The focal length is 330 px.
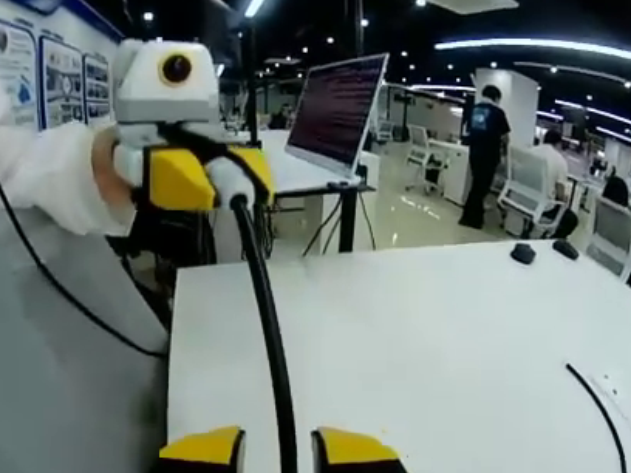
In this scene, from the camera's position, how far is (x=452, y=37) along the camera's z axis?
4257mm

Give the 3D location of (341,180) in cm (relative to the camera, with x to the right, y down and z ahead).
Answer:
(4.6, -10.1, 57.4)

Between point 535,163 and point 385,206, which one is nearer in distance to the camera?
point 535,163

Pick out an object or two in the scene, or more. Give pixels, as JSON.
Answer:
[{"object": "cable", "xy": [274, 345]}]

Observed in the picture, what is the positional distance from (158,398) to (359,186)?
0.47 metres

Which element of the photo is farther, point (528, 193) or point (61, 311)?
point (528, 193)

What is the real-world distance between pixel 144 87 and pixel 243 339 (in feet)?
1.04

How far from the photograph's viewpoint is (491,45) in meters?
4.18

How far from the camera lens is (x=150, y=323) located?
0.36 metres

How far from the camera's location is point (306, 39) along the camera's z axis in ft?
15.86

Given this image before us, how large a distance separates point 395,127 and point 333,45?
1907mm

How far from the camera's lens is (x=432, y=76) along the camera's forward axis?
5.48 m

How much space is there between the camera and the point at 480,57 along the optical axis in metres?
4.86

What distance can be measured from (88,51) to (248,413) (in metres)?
3.83

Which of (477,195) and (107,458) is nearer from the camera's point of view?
(107,458)

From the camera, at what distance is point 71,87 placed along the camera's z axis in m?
2.17

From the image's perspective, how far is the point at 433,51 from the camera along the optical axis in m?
5.06

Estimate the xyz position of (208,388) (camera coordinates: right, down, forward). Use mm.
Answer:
(-116, 164, 313)
